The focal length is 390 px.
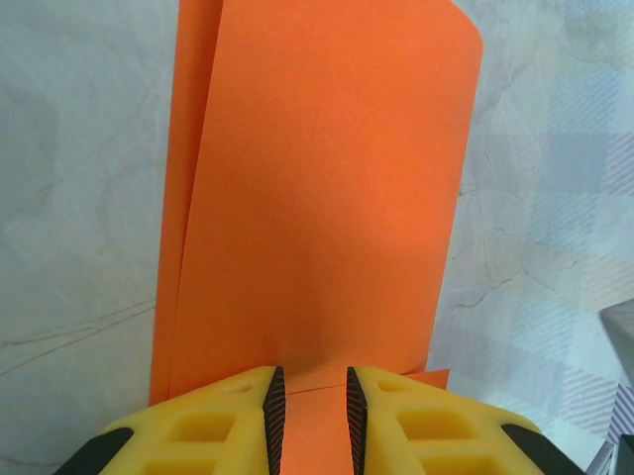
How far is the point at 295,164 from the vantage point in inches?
3.38

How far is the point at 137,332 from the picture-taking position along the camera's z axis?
0.07m

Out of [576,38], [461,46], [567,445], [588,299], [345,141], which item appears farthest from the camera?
[567,445]

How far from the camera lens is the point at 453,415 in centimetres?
6.7

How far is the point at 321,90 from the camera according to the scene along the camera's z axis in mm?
87

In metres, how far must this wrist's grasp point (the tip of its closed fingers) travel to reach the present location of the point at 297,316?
0.02

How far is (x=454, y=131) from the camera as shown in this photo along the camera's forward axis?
0.13m

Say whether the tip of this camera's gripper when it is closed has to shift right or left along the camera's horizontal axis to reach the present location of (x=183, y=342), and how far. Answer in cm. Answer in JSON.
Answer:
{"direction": "left", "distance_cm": 2.6}

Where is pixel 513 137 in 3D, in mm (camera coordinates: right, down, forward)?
(86, -43, 165)

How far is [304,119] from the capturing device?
0.281ft

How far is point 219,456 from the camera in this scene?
2.18 inches

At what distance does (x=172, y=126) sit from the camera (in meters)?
0.07

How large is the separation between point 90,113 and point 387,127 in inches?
2.79

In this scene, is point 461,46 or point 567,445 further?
point 567,445

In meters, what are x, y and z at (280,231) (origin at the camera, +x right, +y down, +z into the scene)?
(-0.007, -0.002, 0.086)

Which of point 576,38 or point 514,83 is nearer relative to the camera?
point 514,83

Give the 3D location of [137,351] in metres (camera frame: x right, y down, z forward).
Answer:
(-0.032, 0.021, 0.071)

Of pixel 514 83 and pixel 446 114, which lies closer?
pixel 446 114

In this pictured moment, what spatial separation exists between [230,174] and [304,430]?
0.231 ft

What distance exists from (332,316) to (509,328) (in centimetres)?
13.8

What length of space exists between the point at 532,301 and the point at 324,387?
0.16m

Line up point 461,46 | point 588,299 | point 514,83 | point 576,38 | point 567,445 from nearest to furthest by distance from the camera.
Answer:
point 461,46, point 514,83, point 576,38, point 588,299, point 567,445

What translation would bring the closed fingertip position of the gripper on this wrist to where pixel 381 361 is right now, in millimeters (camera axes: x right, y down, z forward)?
(21, 3, 27)

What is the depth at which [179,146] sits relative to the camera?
7.0 cm

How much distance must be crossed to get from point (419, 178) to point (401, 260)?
0.03 metres

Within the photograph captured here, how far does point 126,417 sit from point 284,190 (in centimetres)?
5.3

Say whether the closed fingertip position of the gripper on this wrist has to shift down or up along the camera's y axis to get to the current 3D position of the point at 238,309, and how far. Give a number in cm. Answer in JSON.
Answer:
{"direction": "up", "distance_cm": 2.0}
